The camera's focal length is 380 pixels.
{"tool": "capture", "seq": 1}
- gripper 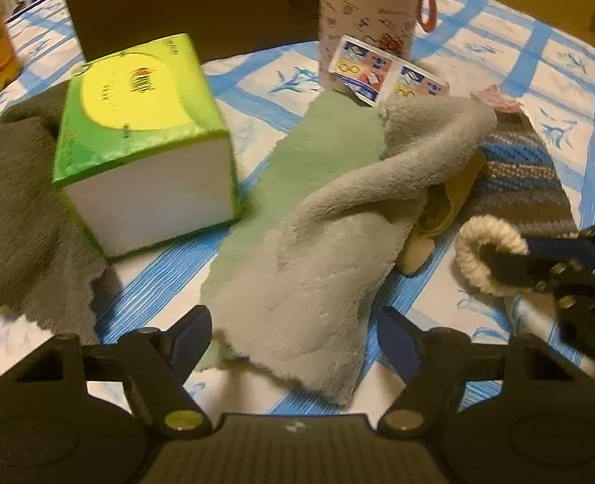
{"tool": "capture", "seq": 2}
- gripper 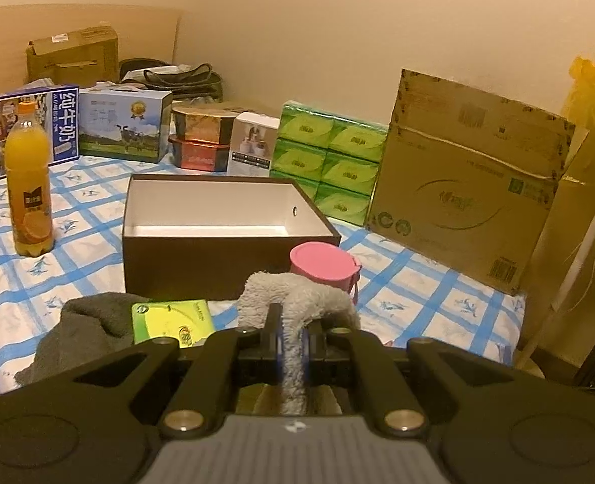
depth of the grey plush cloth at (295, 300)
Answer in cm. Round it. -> The grey plush cloth at (295, 300) sits about 13 centimetres away.
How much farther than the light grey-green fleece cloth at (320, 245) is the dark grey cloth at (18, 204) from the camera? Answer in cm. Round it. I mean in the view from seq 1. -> The gap is 3 centimetres.
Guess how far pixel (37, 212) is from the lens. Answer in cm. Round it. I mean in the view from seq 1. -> 22 centimetres from the camera.
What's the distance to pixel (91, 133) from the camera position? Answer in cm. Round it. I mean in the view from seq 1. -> Close to 18 centimetres.
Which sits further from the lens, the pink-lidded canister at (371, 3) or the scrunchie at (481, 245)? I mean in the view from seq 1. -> The farther one is the pink-lidded canister.
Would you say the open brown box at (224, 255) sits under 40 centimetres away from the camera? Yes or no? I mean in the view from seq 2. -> No.
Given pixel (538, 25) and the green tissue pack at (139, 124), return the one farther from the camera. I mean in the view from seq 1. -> That's pixel (538, 25).
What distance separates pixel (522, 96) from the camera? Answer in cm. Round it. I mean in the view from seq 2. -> That's 103 centimetres.
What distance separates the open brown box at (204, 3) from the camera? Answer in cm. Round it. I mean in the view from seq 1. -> Close to 30 centimetres.
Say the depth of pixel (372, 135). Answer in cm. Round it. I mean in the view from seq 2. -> The camera is 85 centimetres from pixel (372, 135).
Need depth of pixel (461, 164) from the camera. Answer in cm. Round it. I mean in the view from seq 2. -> Maybe 73 centimetres.
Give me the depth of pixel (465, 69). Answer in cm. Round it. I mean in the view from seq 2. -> Roughly 112 centimetres.
